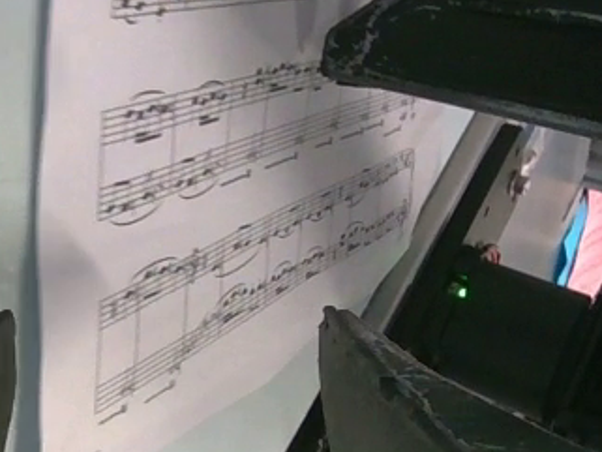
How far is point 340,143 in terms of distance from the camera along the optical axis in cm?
25.4

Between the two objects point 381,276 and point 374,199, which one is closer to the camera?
point 374,199

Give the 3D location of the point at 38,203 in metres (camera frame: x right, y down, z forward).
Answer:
(-0.048, -0.004, 0.141)

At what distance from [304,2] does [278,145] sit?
38 mm

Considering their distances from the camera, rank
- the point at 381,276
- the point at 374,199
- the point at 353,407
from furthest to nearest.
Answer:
1. the point at 381,276
2. the point at 374,199
3. the point at 353,407

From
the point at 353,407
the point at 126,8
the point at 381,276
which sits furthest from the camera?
the point at 381,276

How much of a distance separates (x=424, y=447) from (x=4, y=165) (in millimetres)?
85

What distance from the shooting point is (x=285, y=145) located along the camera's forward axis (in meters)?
0.222

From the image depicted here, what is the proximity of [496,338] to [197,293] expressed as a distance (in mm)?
210

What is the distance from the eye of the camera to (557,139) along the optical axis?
0.563 m

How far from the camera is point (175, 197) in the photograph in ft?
0.592

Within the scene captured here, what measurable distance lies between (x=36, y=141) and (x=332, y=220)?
0.146 meters

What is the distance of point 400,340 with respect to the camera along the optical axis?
37.0 centimetres

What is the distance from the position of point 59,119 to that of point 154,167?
0.110 ft

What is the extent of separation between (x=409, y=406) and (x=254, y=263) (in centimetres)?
13.6

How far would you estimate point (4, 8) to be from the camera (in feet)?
0.395

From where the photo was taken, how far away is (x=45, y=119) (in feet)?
0.446

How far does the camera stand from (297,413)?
309mm

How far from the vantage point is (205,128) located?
18.3cm

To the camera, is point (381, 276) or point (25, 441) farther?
point (381, 276)

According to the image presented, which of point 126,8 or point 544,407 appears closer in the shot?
point 126,8

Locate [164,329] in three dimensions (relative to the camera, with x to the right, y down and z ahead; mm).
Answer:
(-34, 25, 195)

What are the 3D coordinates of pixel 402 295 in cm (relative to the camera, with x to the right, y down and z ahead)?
(4.2, 3.0, 36.3)
